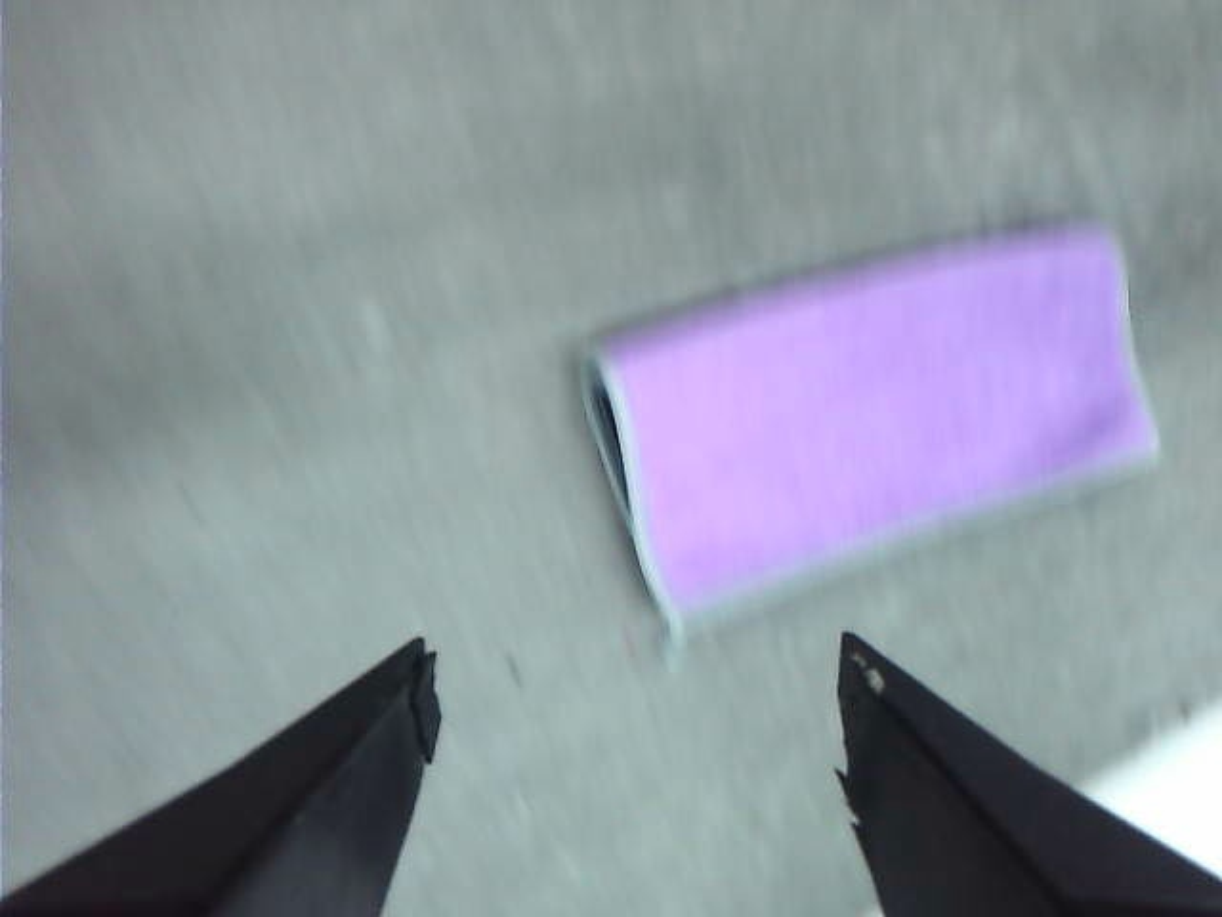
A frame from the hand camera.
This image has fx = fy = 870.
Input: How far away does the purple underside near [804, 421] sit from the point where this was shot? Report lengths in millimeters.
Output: About 345 mm
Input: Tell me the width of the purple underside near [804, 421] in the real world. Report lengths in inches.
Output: About 4.3 in
